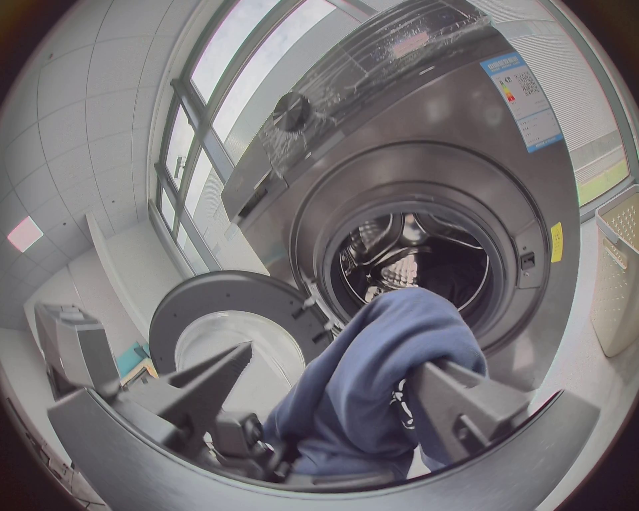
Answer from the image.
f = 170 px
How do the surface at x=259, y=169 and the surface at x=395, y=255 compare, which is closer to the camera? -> The surface at x=259, y=169 is in front.
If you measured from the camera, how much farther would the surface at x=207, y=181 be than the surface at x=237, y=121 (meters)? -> The gap is 0.483 meters.
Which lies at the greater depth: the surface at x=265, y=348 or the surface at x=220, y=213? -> The farther one is the surface at x=220, y=213.
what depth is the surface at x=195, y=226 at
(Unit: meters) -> It's 2.250 meters away.
